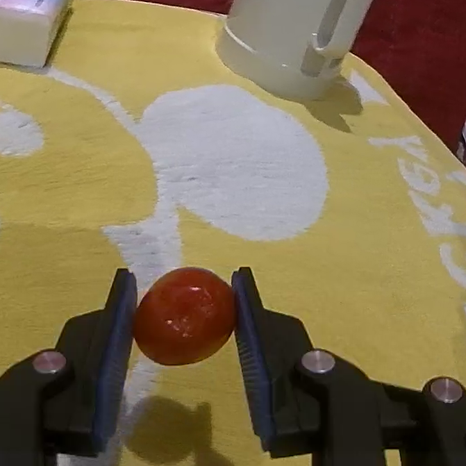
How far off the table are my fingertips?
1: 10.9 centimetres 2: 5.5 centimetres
2: 5.5 centimetres

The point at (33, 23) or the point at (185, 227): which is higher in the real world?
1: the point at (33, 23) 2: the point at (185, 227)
1: the point at (33, 23)

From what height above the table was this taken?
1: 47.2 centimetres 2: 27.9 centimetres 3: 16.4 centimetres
3: 16.4 centimetres

